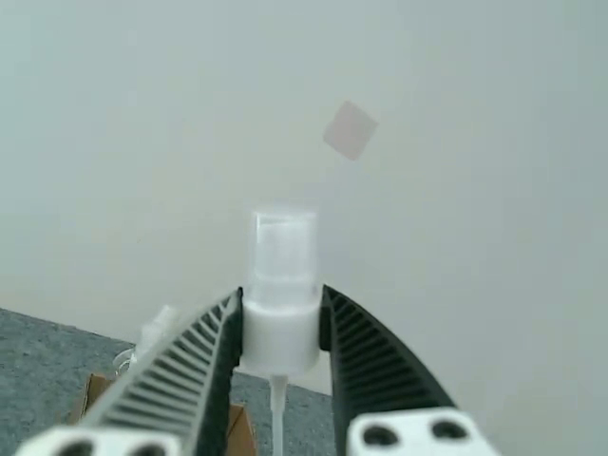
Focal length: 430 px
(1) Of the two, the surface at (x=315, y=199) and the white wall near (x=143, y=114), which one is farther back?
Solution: the surface at (x=315, y=199)
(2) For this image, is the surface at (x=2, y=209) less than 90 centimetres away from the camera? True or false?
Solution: true
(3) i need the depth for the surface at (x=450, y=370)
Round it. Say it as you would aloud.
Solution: seventy-seven centimetres
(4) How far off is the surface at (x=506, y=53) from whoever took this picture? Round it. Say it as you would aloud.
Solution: fifty-eight centimetres
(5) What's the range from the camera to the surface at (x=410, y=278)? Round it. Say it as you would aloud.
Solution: sixty-eight centimetres
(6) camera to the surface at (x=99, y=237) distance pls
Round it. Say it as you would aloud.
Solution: fifty-five centimetres
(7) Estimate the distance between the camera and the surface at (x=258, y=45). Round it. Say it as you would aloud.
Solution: fifty-one centimetres
